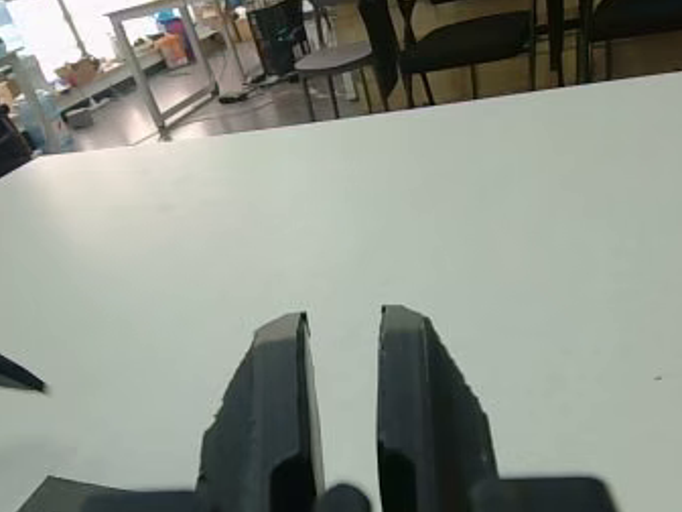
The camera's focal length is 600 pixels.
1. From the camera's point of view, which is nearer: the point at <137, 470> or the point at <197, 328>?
point at <137, 470>
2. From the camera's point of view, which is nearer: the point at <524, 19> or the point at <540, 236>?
point at <540, 236>
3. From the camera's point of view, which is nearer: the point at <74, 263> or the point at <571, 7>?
point at <74, 263>
